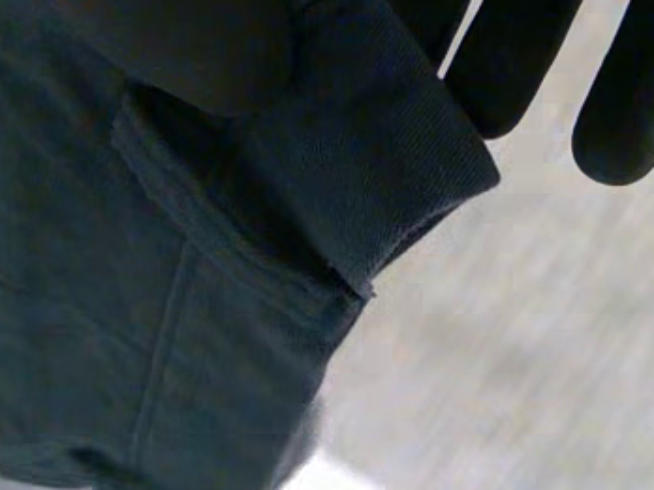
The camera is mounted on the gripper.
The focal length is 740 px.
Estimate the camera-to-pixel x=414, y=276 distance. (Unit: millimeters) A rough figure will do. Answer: Close to 630 millimeters.
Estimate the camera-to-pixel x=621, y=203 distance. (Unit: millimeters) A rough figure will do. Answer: Close to 589 millimeters.
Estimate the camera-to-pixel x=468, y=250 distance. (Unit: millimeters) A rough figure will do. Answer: Close to 618 millimeters.
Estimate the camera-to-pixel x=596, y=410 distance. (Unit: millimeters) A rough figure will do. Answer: Close to 616 millimeters.
